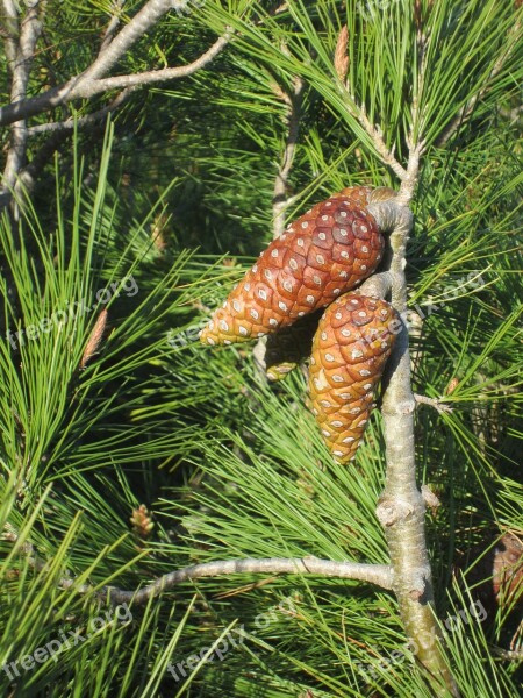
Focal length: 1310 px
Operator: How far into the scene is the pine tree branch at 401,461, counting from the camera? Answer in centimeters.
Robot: 55.4 centimeters
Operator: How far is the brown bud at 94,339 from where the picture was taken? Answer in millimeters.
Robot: 586 millimeters
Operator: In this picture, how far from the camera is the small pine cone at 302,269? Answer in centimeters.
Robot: 51.5 centimeters
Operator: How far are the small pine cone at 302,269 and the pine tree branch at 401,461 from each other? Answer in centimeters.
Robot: 9.8 centimeters
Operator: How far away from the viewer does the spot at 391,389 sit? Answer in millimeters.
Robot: 547 millimeters
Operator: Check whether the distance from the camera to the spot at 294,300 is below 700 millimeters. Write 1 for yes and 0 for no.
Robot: 1
